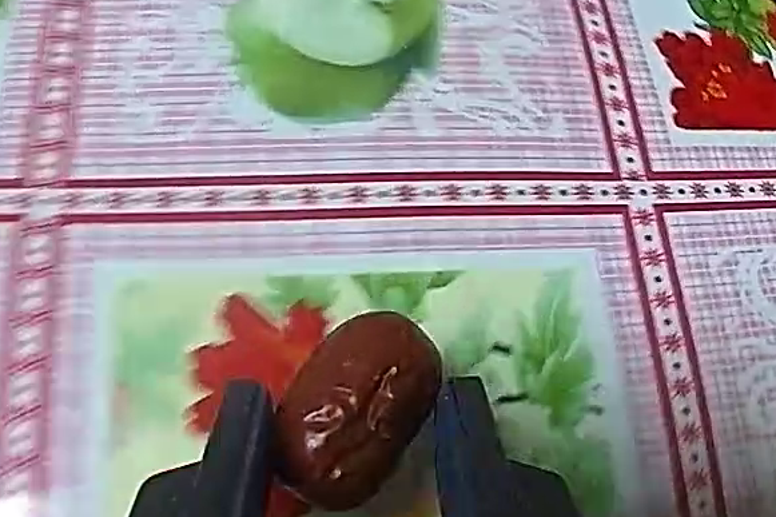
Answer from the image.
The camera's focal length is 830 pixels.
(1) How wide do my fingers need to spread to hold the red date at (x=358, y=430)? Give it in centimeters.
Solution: Around 1.9 cm, I'd say.
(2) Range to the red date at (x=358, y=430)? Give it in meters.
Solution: 0.111 m, roughly.
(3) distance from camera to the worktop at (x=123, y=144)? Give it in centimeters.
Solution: I'd say 16.2 cm.
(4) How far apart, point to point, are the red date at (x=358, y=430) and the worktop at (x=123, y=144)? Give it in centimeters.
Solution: My estimate is 8.1 cm.
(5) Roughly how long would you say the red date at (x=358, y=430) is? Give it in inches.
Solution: Approximately 1.2 in.
